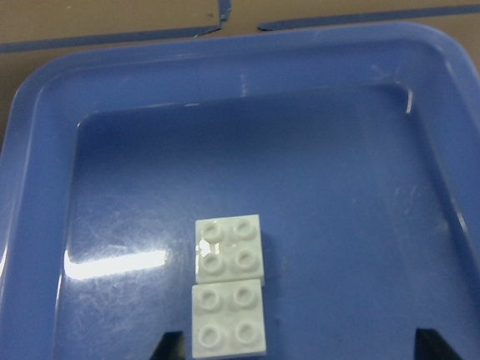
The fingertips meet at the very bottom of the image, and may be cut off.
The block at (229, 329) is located 3.2 centimetres from the end effector's fingertips.
